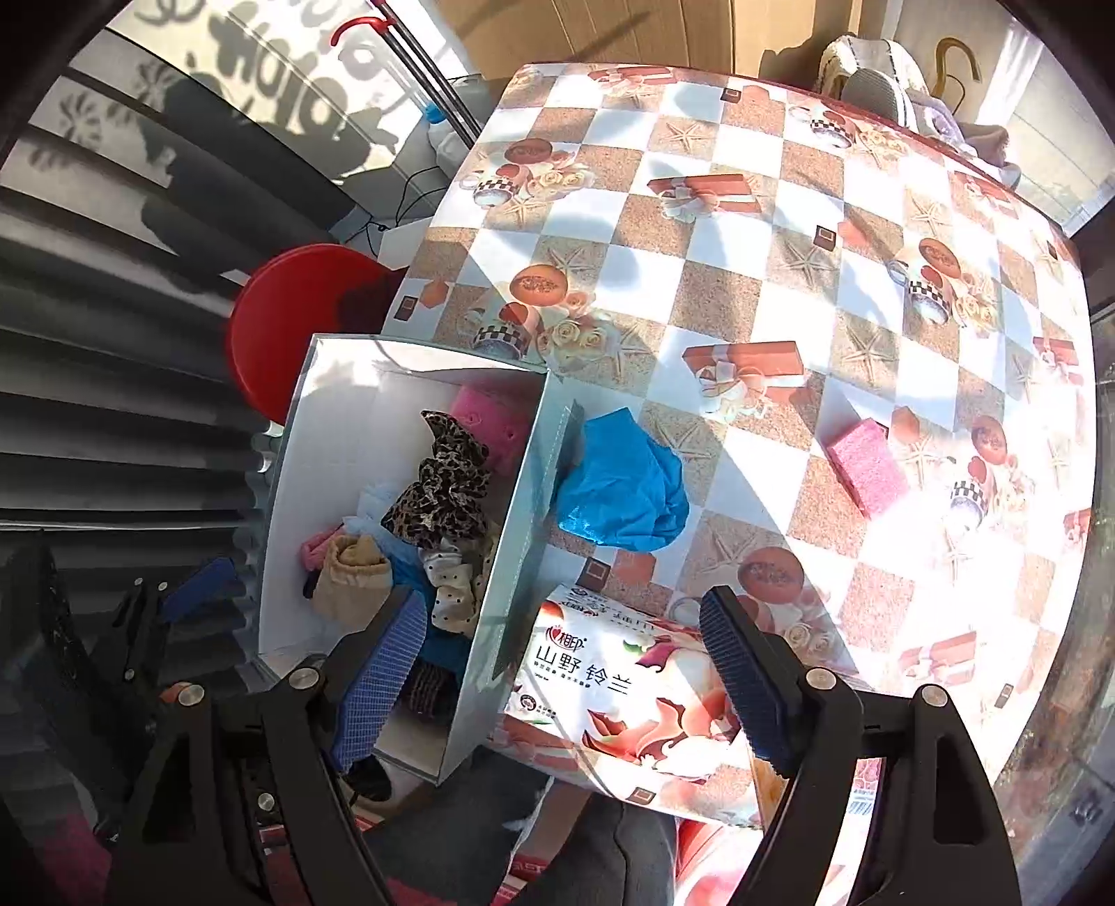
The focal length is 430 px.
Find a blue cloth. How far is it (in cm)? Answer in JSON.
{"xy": [625, 495], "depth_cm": 26.1}
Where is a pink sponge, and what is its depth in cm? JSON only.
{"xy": [861, 457], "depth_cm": 25.1}
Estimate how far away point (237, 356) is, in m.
0.494
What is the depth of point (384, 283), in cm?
63.5
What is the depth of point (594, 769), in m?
0.298
